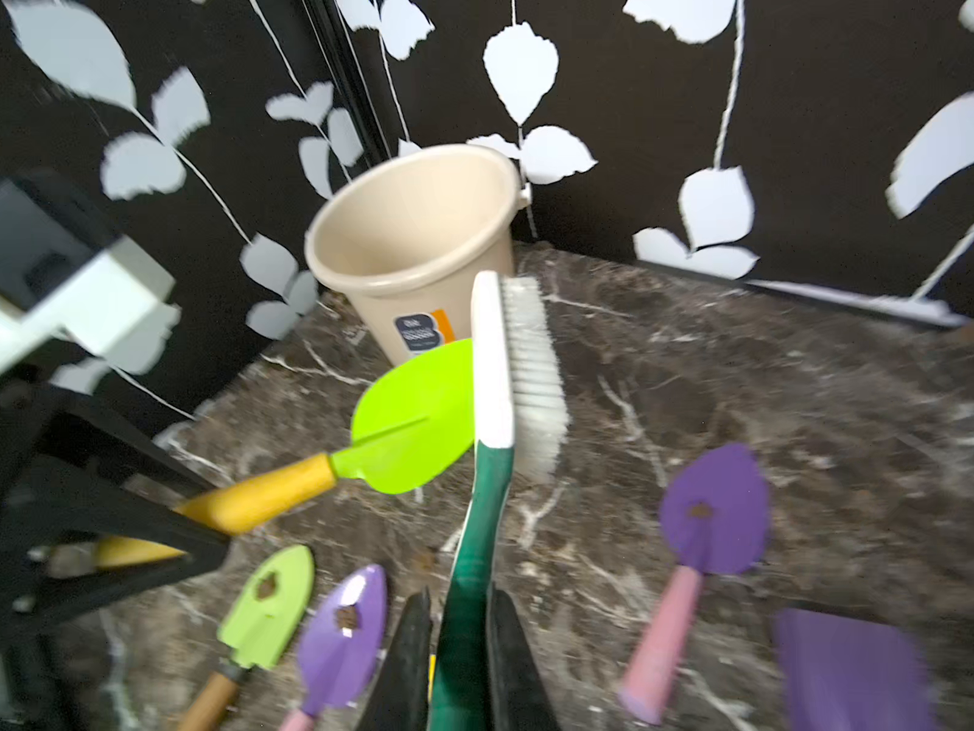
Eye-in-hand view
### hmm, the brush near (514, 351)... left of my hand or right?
right

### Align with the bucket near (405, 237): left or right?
left

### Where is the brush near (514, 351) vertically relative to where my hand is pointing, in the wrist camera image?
up by 1.3 inches

